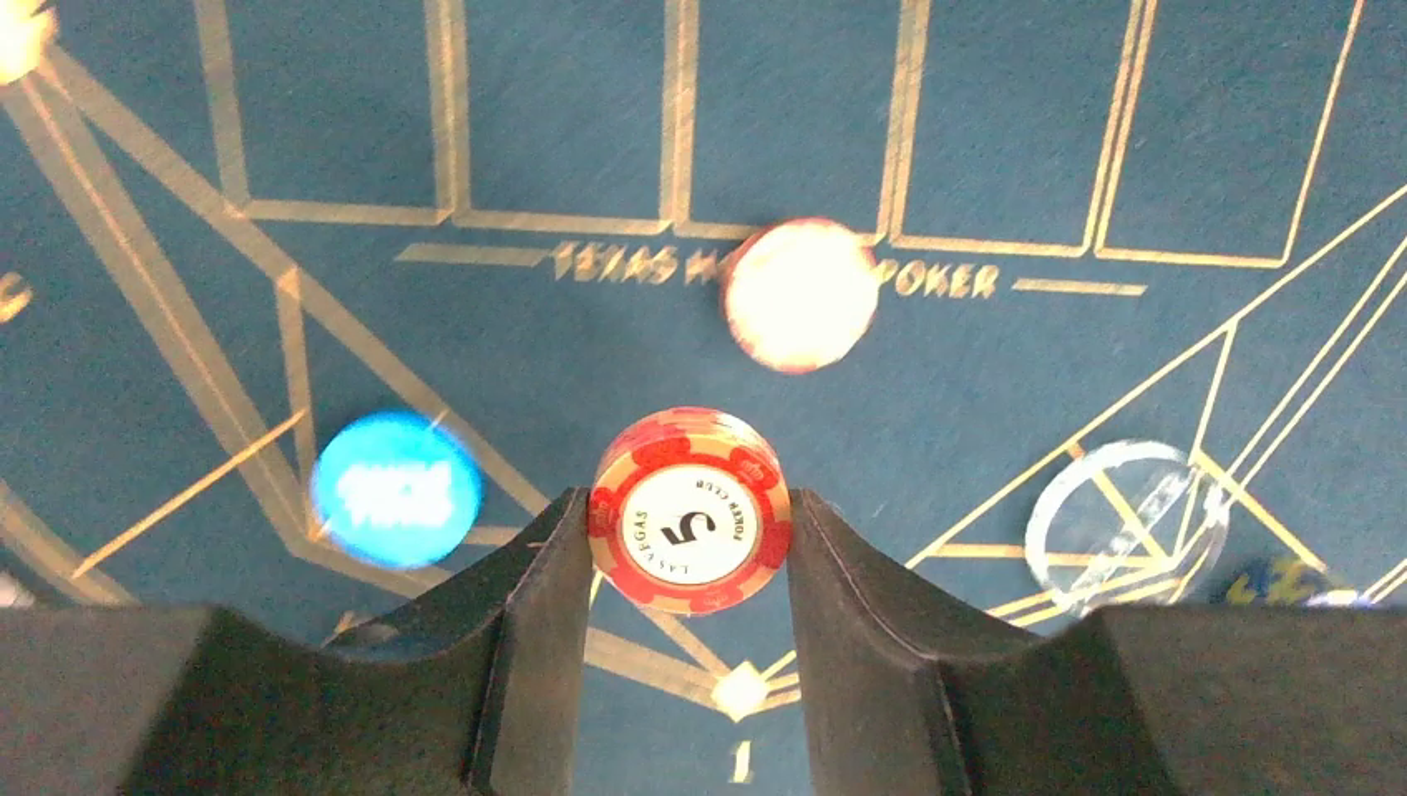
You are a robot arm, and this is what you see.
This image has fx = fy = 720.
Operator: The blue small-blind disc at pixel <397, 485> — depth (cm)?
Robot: 22.3 cm
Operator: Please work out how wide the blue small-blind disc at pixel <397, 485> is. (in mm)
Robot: 50 mm
